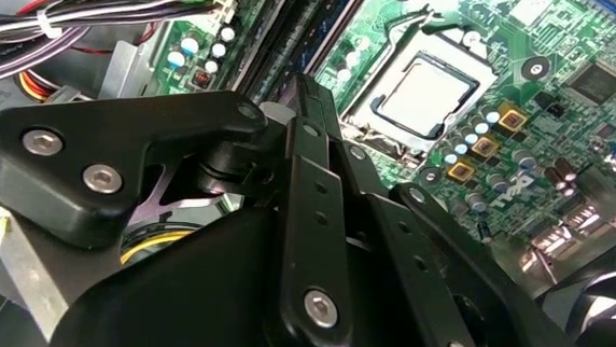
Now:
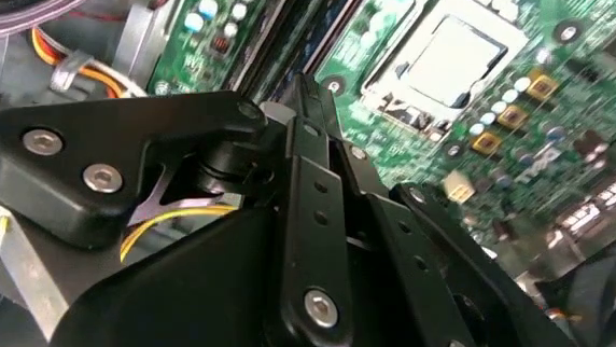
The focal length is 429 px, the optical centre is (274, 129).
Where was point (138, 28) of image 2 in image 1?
[123, 62]
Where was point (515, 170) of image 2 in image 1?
[490, 196]
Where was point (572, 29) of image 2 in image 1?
[539, 67]
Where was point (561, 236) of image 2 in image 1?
[536, 258]
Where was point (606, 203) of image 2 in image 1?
[579, 226]
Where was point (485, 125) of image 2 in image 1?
[458, 155]
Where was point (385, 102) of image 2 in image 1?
[362, 133]
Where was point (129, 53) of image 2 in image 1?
[115, 85]
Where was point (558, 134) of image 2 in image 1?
[529, 163]
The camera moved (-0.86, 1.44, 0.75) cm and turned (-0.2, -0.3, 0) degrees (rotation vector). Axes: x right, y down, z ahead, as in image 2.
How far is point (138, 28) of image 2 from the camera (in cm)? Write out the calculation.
Same point in image 1: (123, 62)
Lens distortion: small
With the camera's turn undone = (123, 62) rotated by (0.2, 0.3, 0) degrees = (125, 61)
Disparity in y = 61 − 28 = 33 px
Pixels from centre = 61 − 129 = -68 px
Depth = (focal length × move down − pixels from centre × move ahead) / disparity = (429 × 1.44 − (-68) × 0.75) / 33 = (617.76 − (-51)) / 33 = 668.76 / 33 = 20.3 cm
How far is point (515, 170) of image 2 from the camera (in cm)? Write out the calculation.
Same point in image 1: (490, 196)
Lens distortion: small
With the camera's turn undone = (490, 196) rotated by (0.2, 0.3, 0) degrees = (493, 195)
Disparity in y = 195 − 170 = 25 px
Pixels from centre = 195 − 129 = 66 px
Depth = (focal length × move down − pixels from centre × move ahead) / disparity = (429 × 1.44 − 66 × 0.75) / 25 = (617.76 − 49.5) / 25 = 568.26 / 25 = 22.7 cm
